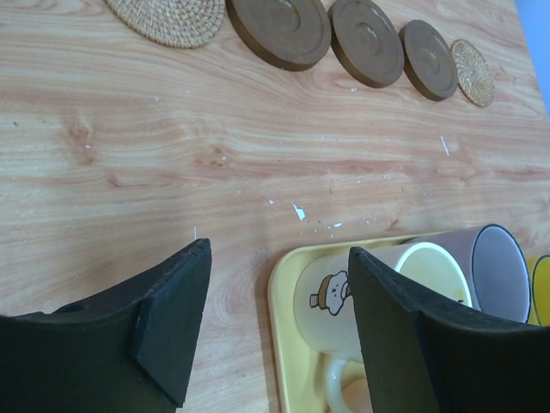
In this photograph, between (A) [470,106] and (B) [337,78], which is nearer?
(B) [337,78]

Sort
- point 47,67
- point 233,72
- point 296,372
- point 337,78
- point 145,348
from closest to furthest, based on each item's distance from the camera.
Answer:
point 145,348 < point 47,67 < point 296,372 < point 233,72 < point 337,78

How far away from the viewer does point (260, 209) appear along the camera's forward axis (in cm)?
26.6

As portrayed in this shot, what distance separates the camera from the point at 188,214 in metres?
0.235

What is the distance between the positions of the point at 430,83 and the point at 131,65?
13.81 inches

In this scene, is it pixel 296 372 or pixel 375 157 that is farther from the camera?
pixel 375 157

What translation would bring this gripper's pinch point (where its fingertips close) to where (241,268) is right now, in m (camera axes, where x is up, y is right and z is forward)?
(-0.024, -0.028, 0.098)

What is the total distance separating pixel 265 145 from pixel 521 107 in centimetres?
53.8

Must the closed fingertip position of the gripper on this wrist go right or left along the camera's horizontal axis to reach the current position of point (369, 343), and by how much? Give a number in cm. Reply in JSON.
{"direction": "right", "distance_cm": 3.1}

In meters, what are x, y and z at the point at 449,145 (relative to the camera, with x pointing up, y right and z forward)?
(0.082, 0.217, 0.429)

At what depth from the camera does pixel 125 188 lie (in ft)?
0.709

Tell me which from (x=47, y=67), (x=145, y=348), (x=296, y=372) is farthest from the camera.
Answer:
(x=296, y=372)

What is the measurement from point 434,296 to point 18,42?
26.1 centimetres

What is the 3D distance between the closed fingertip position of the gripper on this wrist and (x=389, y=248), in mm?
100

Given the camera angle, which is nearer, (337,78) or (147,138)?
(147,138)

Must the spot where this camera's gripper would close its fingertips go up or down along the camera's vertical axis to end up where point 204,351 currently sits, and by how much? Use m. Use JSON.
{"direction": "down", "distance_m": 0.075}

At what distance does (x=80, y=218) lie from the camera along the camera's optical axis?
0.199 meters

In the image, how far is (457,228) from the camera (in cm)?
40.1

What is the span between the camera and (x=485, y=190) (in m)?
0.454

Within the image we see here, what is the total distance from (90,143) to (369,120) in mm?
265

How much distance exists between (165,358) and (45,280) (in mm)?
133

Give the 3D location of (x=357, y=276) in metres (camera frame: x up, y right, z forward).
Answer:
(-0.026, 0.030, 0.132)

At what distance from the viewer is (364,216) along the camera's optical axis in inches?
12.75

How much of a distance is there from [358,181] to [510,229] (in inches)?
11.36

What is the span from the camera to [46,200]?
0.192m

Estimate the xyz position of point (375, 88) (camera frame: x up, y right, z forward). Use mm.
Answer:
(135, 106, 373)

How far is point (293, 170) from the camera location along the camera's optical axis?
0.952ft
